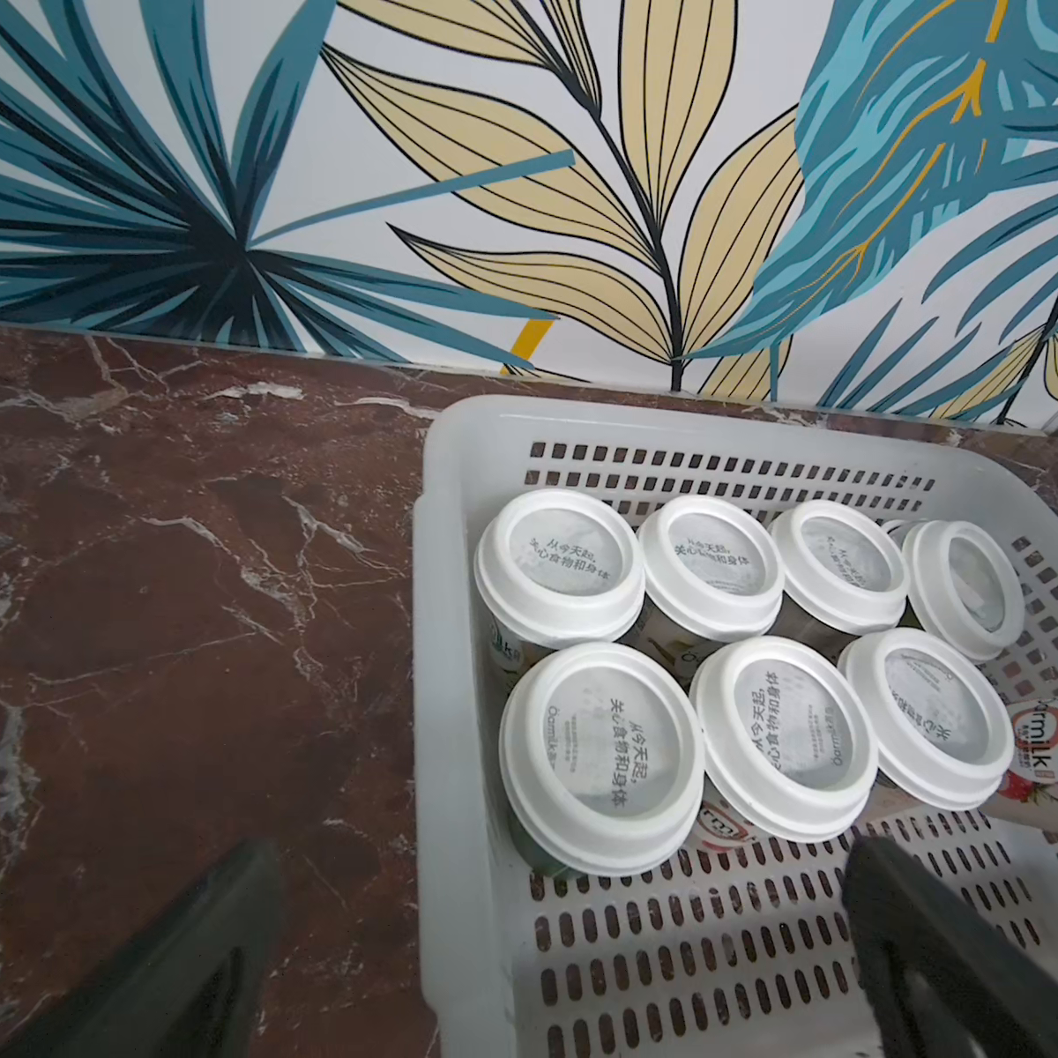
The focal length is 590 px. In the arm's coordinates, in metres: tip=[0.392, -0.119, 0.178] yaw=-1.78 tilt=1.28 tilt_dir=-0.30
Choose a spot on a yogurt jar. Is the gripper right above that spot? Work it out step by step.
Yogurt jar: at (599, 740)
Spot straight below the gripper: (485, 954)
Offset right in the image ≈ 0.040 m
Offset up in the image ≈ 0.066 m
Image right, in the arm's axes = (cos(yaw), sin(yaw)) = (cos(-1.78), sin(-1.78)) = (-0.208, -0.978)
Image up, in the arm's axes = (-sin(yaw), cos(yaw)) = (0.978, -0.208)
Move = offset right × image right + offset up × image up = 0.040 × (-0.208, -0.978) + 0.066 × (0.978, -0.208) = (0.056, -0.053) m
Target = tip + move = (0.392, -0.119) + (0.056, -0.053) = (0.448, -0.172) m
Length of the move = √(0.056² + (-0.053)²) = 0.077 m
Lined up (within 0.02 m)? 0.077 ≥ 0.02, so no
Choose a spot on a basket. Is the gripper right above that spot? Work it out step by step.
Basket: at (699, 957)
Spot straight below the gripper: (485, 954)
Offset right in the image ≈ 0.104 m
Offset up in the image ≈ 0.023 m
Image right, in the arm's axes = (cos(yaw), sin(yaw)) = (cos(-1.78), sin(-1.78)) = (-0.208, -0.978)
Image up, in the arm's axes = (-sin(yaw), cos(yaw)) = (0.978, -0.208)
Move = offset right × image right + offset up × image up = 0.104 × (-0.208, -0.978) + 0.023 × (0.978, -0.208) = (0.001, -0.106) m
Target = tip + move = (0.392, -0.119) + (0.001, -0.106) = (0.393, -0.225) m
Length of the move = √(0.001² + (-0.106)²) = 0.106 m
Lined up (within 0.02 m)? 0.106 ≥ 0.02, so no
